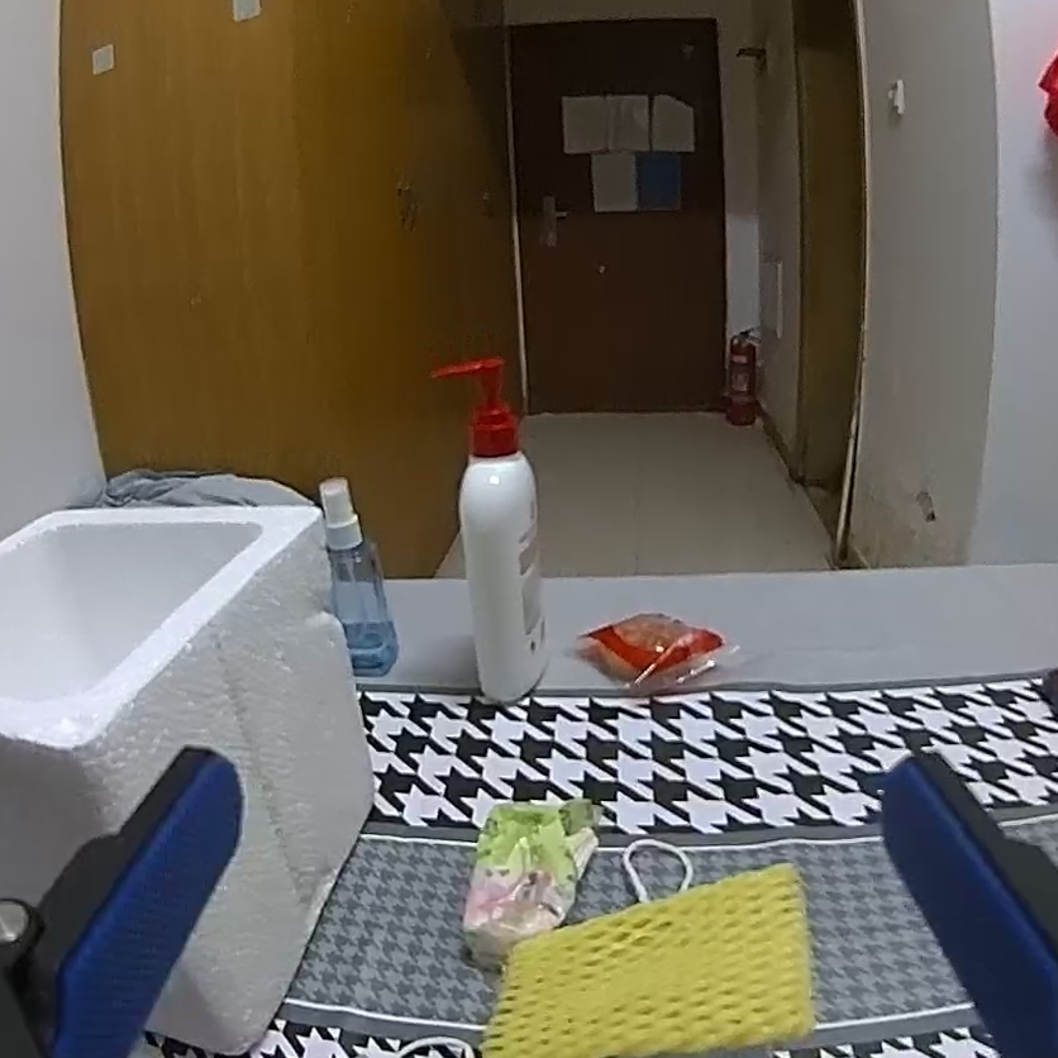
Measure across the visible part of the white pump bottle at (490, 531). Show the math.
Actual size ~ 4.4 cm
Edges: (459, 536), (537, 525)
Size in the image = sqrt((537 - 459)**2 + (536 - 525)**2) = 79 px
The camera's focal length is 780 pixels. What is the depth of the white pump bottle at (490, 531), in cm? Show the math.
Depth = focal length * actual size / size in the image = 780 * 4.4 / 79 = 43.4 cm
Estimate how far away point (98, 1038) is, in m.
0.060
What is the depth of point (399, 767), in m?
0.410
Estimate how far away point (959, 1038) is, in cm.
22.2
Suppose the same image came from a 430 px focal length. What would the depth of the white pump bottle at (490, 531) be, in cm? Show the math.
Depth = focal length * actual size / size in the image = 430 * 4.4 / 79 = 23.9 cm
